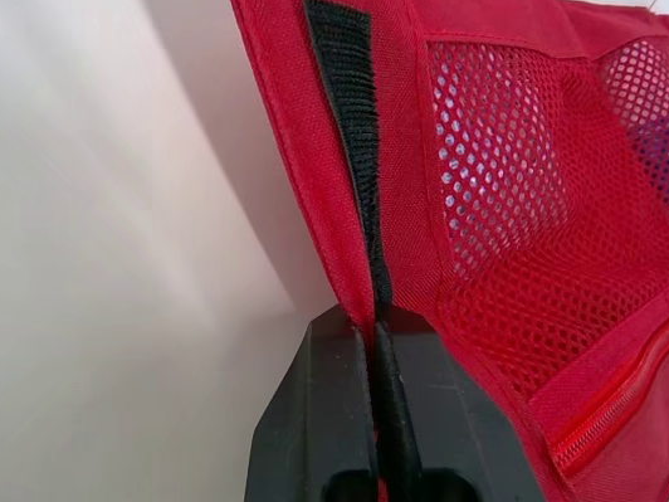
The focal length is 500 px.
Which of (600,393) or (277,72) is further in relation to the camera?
(600,393)

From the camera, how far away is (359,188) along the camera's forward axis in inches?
3.59

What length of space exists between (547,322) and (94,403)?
0.107m

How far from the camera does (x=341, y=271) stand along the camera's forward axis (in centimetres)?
8.4

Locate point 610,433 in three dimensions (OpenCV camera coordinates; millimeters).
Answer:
(72, 48, 129)

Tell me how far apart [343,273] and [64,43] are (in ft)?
0.229

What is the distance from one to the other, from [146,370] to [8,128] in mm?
48

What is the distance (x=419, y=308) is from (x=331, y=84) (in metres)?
0.054

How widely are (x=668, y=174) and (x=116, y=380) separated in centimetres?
20.7

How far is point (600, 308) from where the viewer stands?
5.58 inches

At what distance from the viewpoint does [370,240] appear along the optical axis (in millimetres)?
99

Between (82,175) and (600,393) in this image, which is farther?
(600,393)

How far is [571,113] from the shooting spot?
0.176m

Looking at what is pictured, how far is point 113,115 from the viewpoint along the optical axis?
0.095m

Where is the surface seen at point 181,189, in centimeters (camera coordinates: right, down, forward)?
(-3.1, -1.2, 9.9)

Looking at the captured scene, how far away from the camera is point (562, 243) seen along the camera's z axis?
0.149 meters

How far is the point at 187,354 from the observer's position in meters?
0.091

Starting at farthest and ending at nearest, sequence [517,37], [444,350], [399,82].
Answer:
[517,37] → [399,82] → [444,350]

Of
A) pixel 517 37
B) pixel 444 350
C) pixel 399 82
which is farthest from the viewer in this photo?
pixel 517 37

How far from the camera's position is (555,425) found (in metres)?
0.119

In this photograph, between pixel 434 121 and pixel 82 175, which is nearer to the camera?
pixel 82 175

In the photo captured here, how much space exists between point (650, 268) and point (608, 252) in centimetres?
2.1

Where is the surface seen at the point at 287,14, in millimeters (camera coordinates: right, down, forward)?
(-9, -43, 90)
